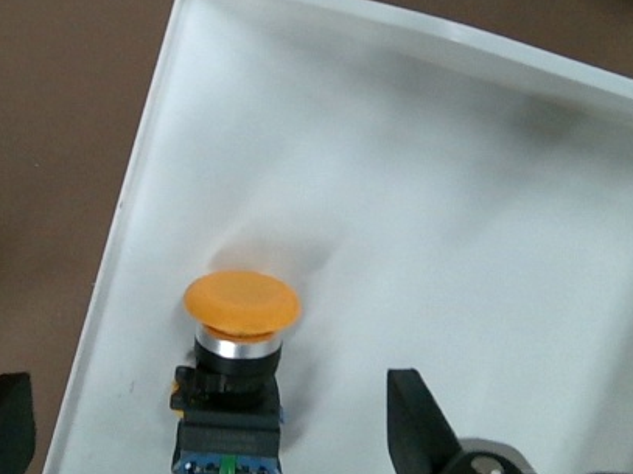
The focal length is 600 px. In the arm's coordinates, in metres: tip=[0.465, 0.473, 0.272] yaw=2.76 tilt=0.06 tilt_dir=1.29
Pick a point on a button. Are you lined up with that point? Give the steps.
Button: pixel (237, 387)
Spot straight below the gripper: (215, 315)
Offset right in the image ≈ 0.007 m
Offset up in the image ≈ -0.025 m
Image right, in the arm's axes = (cos(yaw), sin(yaw)) = (cos(2.76), sin(2.76)) = (-0.928, 0.372)
Image up, in the arm's axes = (-sin(yaw), cos(yaw)) = (-0.372, -0.928)
Move = offset right × image right + offset up × image up = 0.007 × (-0.928, 0.372) + (-0.025) × (-0.372, -0.928) = (0.003, 0.026) m
Target = tip + move = (0.465, 0.473) + (0.003, 0.026) = (0.468, 0.499) m
Length of the move = √(0.003² + 0.026²) = 0.026 m
Lined up (within 0.02 m)? 0.026 ≥ 0.02, so no
